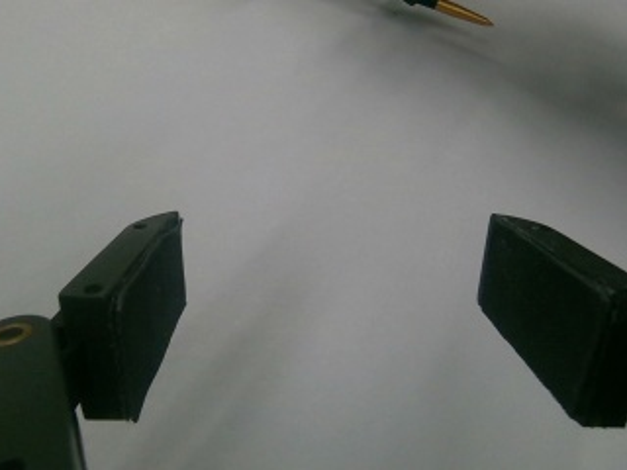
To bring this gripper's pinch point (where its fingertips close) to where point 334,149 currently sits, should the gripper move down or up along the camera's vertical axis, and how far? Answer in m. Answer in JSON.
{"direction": "up", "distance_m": 0.045}

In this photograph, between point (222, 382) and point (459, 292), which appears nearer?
point (222, 382)

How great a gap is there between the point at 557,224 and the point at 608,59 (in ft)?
0.57

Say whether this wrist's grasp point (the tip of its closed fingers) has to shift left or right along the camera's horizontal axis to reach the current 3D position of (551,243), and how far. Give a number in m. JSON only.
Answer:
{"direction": "right", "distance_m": 0.044}

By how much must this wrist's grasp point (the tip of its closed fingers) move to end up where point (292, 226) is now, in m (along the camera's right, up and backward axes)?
(-0.013, 0.006, -0.077)

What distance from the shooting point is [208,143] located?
0.654 ft

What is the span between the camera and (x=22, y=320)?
6.8 cm

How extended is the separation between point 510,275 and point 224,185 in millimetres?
130

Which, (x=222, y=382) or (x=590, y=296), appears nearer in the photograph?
(x=590, y=296)

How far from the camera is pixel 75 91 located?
0.20 metres

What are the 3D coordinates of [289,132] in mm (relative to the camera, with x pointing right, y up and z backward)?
(-13, 52, -215)

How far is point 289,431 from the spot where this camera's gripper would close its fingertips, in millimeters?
76

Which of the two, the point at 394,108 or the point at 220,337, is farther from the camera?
the point at 394,108

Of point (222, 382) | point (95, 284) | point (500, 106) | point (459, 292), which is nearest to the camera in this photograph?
point (95, 284)

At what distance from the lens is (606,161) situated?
0.26 metres

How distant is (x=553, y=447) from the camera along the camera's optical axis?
168 mm

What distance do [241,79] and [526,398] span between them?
20.0cm

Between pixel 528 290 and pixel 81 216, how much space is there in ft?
0.52

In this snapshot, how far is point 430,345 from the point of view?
0.579ft

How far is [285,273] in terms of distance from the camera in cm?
17.6

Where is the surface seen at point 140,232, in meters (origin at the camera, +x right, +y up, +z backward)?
(-0.037, 0.001, -0.088)

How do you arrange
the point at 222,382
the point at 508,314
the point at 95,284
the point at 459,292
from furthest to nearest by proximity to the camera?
1. the point at 459,292
2. the point at 222,382
3. the point at 508,314
4. the point at 95,284

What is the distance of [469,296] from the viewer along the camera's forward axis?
19.3cm

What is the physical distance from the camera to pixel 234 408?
146 millimetres

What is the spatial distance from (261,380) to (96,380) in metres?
0.09

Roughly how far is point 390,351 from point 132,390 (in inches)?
4.68

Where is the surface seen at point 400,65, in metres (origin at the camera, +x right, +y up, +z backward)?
(0.053, 0.103, -0.261)
